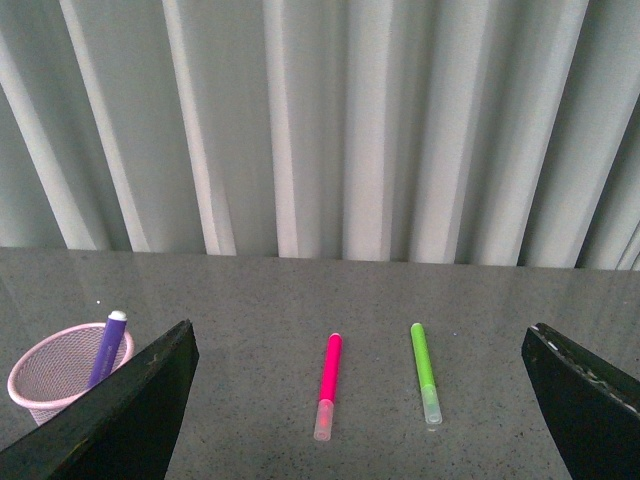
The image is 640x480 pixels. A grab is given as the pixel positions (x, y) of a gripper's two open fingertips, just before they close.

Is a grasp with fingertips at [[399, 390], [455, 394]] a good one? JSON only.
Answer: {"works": true}

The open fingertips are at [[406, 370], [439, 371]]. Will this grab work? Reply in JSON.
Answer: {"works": true}

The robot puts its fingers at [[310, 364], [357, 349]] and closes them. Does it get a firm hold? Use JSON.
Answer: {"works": true}

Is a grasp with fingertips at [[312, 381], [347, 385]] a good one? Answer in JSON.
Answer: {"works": true}

